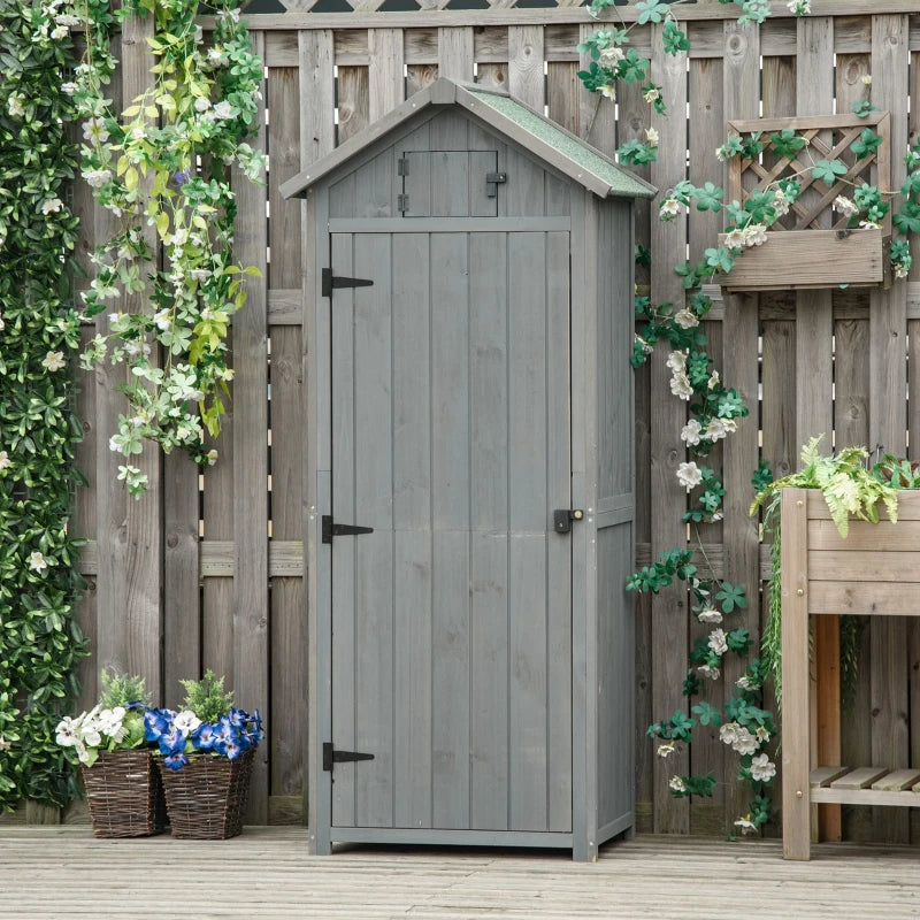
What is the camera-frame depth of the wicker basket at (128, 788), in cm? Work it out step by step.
Edges: (123, 750), (123, 838)
Real size across the view ≈ 26.8 cm
Size in the image = 838 - 750 = 88 px
Focal length ≈ 3050 px
Depth = focal length × real size / size in the image = 3050 × 26.8 / 88 = 928.9 cm
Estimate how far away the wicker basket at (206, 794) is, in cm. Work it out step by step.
Edges: (158, 767), (253, 767)
Real size across the view ≈ 28.3 cm
Size in the image = 253 - 158 = 95 px
Depth = focal length × real size / size in the image = 3050 × 28.3 / 95 = 908.6 cm
